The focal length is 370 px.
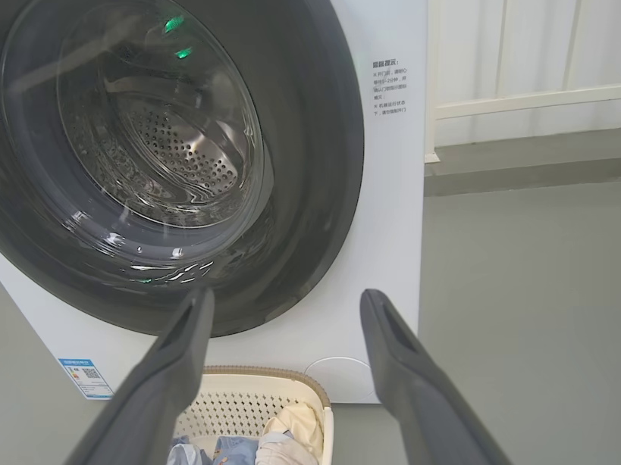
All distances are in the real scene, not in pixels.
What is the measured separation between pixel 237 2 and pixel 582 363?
73.7cm

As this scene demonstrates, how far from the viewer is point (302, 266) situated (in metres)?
0.401

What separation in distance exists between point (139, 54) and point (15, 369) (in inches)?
31.80

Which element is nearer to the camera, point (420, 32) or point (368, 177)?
point (420, 32)

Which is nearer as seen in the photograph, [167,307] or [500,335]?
[167,307]

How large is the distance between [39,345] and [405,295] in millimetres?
888

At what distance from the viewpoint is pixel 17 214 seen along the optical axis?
0.432 metres

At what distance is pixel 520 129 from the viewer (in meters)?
1.430

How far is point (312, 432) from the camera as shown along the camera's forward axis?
18.87 inches

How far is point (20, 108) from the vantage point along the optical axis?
40.5 centimetres

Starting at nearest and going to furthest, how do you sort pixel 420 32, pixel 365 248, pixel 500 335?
1. pixel 420 32
2. pixel 365 248
3. pixel 500 335

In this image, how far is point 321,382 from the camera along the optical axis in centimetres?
56.3

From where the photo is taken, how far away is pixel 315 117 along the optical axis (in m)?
0.331

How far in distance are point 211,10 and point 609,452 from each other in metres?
0.718

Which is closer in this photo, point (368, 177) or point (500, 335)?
point (368, 177)

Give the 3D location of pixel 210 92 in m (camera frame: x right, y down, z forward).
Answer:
(-0.108, -0.149, 0.402)

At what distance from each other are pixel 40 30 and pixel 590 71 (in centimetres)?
142.1

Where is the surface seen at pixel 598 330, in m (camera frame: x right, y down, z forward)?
(0.524, 0.180, 0.700)

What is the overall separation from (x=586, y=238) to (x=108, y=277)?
1.060 m

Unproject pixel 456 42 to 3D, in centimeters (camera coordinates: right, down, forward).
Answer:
(43.4, -57.0, 120.7)

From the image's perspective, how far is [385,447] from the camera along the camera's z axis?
1.796 feet

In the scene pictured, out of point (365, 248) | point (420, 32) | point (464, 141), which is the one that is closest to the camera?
point (420, 32)

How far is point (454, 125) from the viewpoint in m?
1.438
